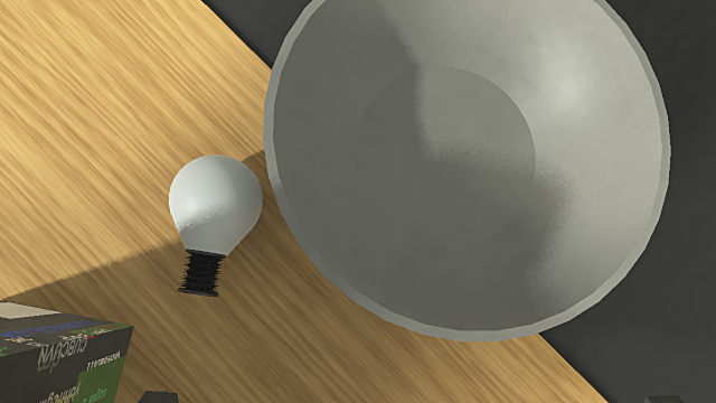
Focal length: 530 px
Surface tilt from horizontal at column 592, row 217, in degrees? Roughly 52°.
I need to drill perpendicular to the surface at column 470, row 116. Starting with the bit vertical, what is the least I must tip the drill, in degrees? Roughly 0°.
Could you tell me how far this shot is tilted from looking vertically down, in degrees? Roughly 10°.
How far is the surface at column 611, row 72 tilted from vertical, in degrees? Roughly 30°.
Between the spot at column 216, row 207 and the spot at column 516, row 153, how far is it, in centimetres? Roughly 11.4 cm.
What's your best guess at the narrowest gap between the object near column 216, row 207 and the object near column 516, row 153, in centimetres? Roughly 1.2 cm.
